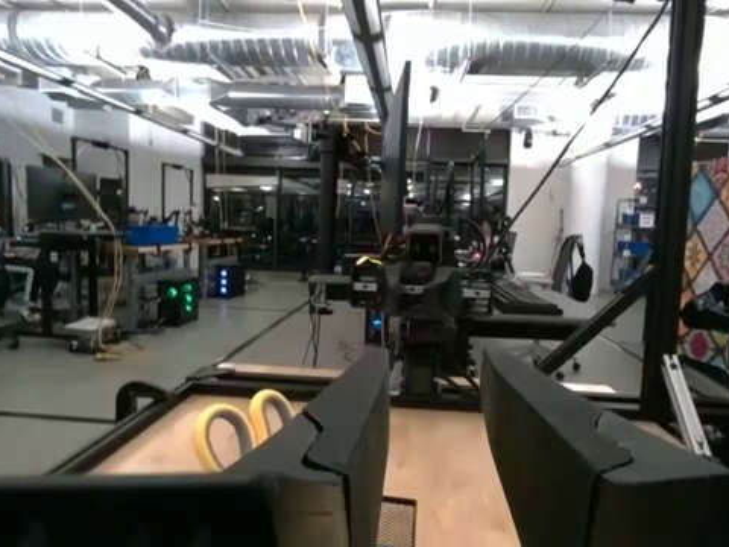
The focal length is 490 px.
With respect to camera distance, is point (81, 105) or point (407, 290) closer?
point (407, 290)

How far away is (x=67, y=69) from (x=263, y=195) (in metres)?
2.24

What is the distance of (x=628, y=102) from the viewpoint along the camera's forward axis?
4850 mm

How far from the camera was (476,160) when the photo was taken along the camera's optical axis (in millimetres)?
5210

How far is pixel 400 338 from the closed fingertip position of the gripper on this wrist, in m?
0.66

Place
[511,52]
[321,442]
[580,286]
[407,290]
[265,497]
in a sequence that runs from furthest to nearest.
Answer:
[511,52] → [580,286] → [407,290] → [321,442] → [265,497]

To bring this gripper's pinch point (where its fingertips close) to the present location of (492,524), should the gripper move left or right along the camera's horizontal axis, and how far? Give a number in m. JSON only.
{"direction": "right", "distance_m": 0.107}

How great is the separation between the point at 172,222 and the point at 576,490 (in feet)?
18.23

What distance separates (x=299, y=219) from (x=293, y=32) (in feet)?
7.08

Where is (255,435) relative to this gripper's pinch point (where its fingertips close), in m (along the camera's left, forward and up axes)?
(0.081, 0.195, -0.079)

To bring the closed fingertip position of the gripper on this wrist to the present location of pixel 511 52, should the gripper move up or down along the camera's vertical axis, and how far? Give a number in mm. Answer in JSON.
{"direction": "up", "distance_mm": 1879}

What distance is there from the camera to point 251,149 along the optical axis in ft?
19.26

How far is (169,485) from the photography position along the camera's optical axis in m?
0.04

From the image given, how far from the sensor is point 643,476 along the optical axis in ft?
0.18

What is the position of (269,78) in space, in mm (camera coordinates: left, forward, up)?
(996, 5236, 2058)

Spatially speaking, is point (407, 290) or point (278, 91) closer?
point (407, 290)

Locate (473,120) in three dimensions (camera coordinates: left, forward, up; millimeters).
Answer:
(-1166, 5229, 1634)

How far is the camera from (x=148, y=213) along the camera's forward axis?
541.7 cm

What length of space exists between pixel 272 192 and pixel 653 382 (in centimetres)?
545.6

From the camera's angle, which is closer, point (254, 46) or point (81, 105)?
point (254, 46)

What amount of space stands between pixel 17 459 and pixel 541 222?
4789mm

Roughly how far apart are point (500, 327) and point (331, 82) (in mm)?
4486

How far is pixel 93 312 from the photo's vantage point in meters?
4.45

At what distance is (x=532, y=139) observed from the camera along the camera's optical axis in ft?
17.15

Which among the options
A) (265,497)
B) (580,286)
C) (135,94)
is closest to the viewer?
(265,497)

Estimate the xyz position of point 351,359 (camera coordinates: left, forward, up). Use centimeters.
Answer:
(9.6, 380.1, -66.2)

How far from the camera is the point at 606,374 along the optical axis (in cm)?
345.2
